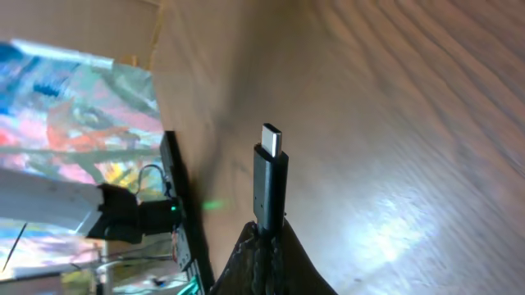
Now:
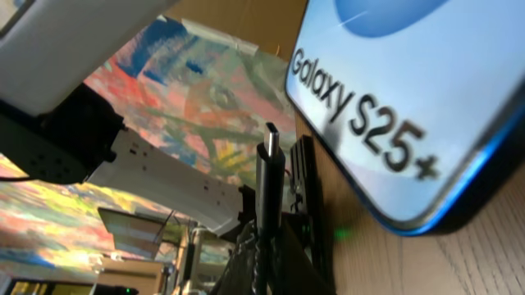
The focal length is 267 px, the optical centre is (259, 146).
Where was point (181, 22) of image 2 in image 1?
[12, 42]
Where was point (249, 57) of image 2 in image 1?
[107, 71]
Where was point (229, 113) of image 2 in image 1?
[104, 132]
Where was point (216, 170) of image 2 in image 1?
hidden
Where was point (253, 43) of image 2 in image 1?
[106, 56]
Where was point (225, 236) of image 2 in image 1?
[92, 234]
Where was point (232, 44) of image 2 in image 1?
[84, 60]
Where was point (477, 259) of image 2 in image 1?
hidden
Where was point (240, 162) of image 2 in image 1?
[134, 181]
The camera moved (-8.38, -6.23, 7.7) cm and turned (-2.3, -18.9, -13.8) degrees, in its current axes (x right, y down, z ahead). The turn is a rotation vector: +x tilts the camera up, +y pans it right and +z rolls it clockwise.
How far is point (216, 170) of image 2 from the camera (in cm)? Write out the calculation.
Match in image 1: hidden, so can't triangulate
Depth by eye ~ 143.2 cm
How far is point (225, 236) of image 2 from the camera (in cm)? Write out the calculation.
Match in image 1: (92, 234)
Lens distortion: small
Corrected for the turn = (92, 234) rotated by (2.3, 18.9, 13.8) degrees = (185, 185)
Shift in y = 185 - 236 = -51 px
Pixels from centre = 185 - 146 = 39 px
Depth = (focal length * move down - pixels from centre * move ahead) / shift = (267 * (-6.23) - 39 * 7.7) / (-51) = (-1663.41 - 300.3) / (-51) = -1963.71 / (-51) = 38.5 cm
